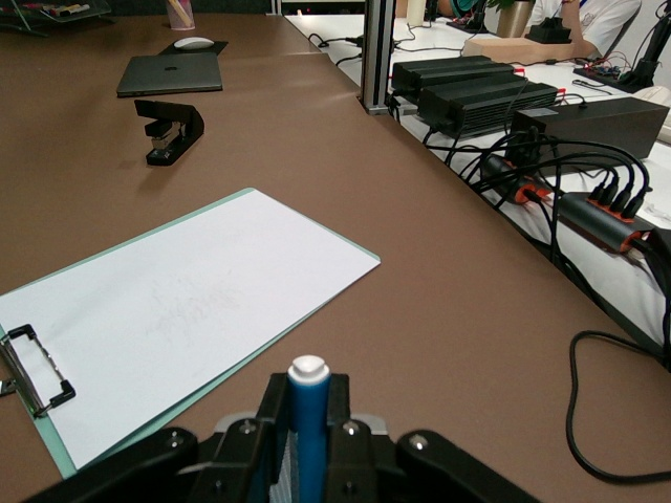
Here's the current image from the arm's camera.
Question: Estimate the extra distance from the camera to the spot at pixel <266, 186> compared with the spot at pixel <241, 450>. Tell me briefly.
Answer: The spot at pixel <266, 186> is farther by 437 mm.

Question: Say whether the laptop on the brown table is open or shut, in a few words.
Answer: It is shut.

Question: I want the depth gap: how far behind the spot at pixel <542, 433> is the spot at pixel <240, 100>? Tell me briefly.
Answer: Around 546 mm, I think.

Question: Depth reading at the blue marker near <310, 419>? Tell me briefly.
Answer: 150 mm or so.

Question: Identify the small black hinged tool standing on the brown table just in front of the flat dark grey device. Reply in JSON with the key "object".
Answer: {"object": "stapler"}

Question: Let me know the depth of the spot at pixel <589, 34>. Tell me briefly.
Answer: Estimated at 1685 mm.

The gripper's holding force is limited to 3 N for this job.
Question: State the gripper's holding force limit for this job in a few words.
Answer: 3 N

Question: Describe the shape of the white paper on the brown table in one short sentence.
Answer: The paper is a flat rectangle.

